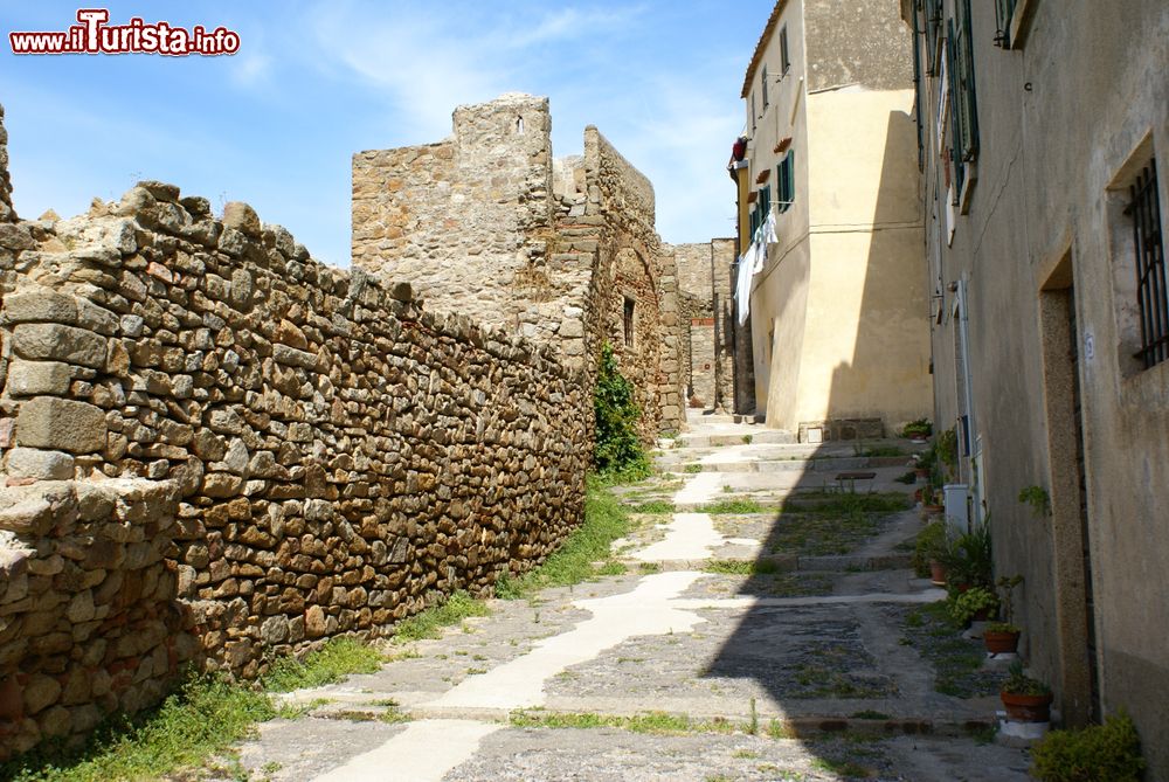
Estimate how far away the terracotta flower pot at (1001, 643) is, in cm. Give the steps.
Opposite edges: (983, 640), (1018, 640)
Actual span: about 22.0 cm
Span in the image = 1018 - 983 = 35 px
Focal length: about 1020 px
Depth = focal length * actual span / span in the image = 1020 * 22.0 / 35 = 641.1 cm
